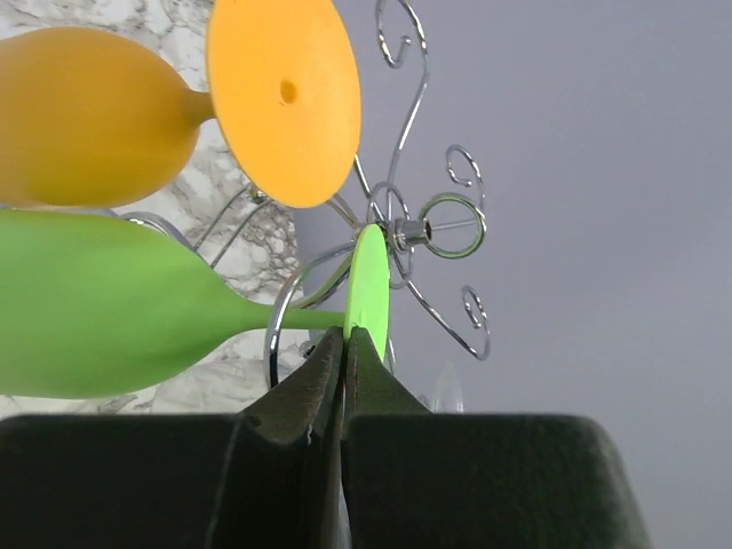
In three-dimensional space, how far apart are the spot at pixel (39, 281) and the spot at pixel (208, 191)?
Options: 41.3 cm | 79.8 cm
41.3 cm

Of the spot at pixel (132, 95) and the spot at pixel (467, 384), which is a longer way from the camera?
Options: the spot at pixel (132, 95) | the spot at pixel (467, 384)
the spot at pixel (467, 384)

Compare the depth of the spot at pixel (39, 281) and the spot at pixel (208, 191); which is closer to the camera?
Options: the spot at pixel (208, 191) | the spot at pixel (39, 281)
the spot at pixel (39, 281)

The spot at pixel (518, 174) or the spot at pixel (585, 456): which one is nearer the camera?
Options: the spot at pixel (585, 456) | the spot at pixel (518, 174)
the spot at pixel (585, 456)

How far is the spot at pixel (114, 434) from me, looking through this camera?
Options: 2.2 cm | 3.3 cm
3.3 cm

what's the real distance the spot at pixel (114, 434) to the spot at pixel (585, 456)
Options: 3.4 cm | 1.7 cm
3.4 cm

